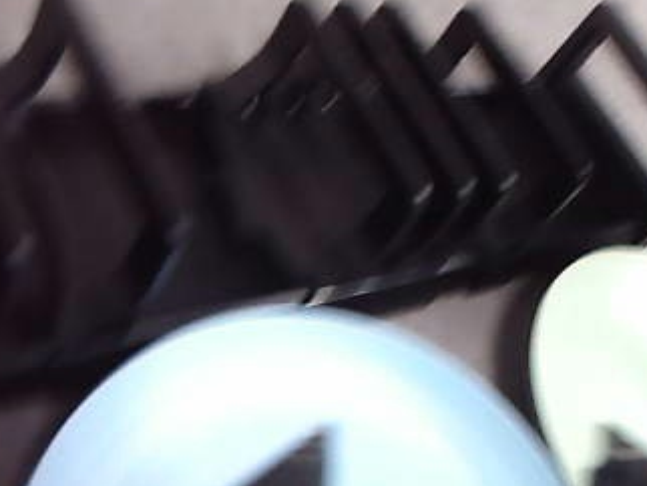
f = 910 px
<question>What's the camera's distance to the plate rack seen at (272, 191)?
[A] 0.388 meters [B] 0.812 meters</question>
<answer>[A] 0.388 meters</answer>
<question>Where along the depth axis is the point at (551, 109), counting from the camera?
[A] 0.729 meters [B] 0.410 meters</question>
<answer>[B] 0.410 meters</answer>
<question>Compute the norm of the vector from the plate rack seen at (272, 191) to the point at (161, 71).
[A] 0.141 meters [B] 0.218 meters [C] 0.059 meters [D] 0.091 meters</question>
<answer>[D] 0.091 meters</answer>
